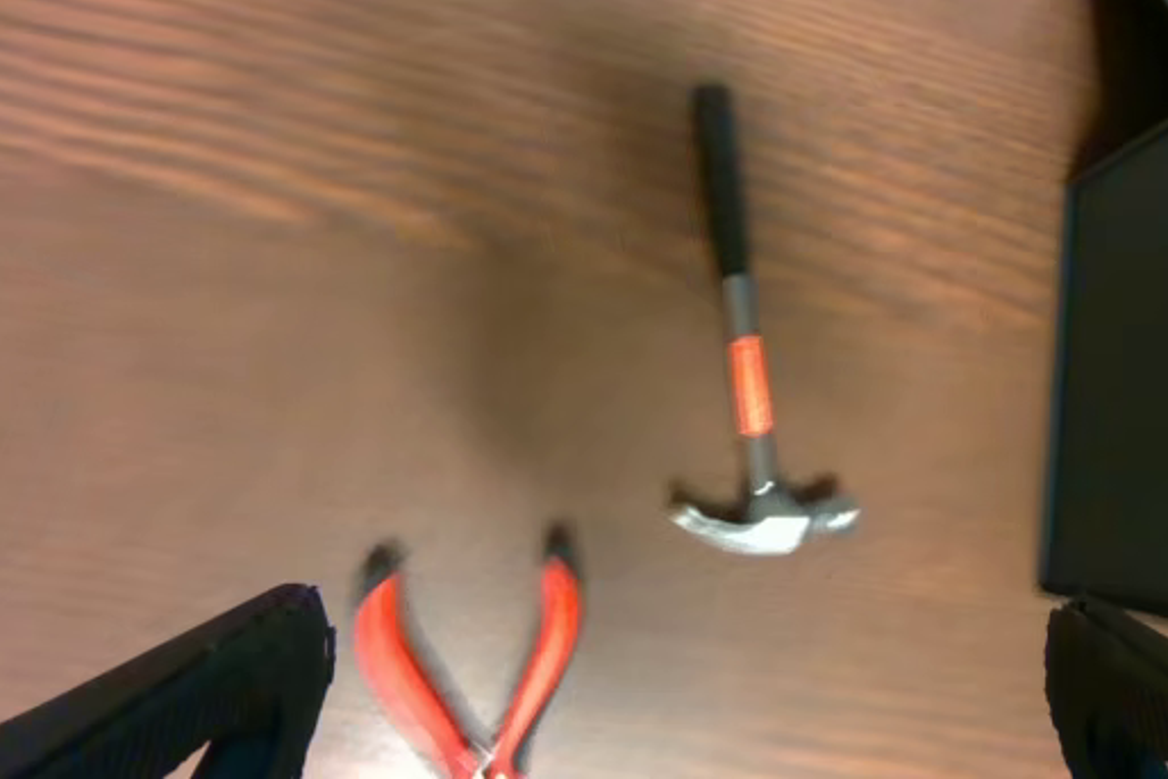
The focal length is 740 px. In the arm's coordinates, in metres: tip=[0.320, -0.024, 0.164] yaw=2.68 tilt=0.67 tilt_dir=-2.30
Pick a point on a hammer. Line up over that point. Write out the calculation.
Hammer: at (785, 518)
Spot straight below the gripper: (585, 555)
Offset right in the picture ≈ 0.069 m
Offset up in the picture ≈ 0.013 m
Picture right, in the arm's axes = (cos(yaw), sin(yaw)) = (cos(2.68), sin(2.68)) = (-0.895, 0.445)
Picture up, in the arm's axes = (-sin(yaw), cos(yaw)) = (-0.445, -0.895)
Move = offset right × picture right + offset up × picture up = 0.069 × (-0.895, 0.445) + 0.013 × (-0.445, -0.895) = (-0.068, 0.019) m
Target = tip + move = (0.320, -0.024) + (-0.068, 0.019) = (0.252, -0.005) m
Length of the move = √((-0.068)² + 0.019²) = 0.071 m
Lined up to begin with (within 0.02 m)? 0.071 ≥ 0.02, so no
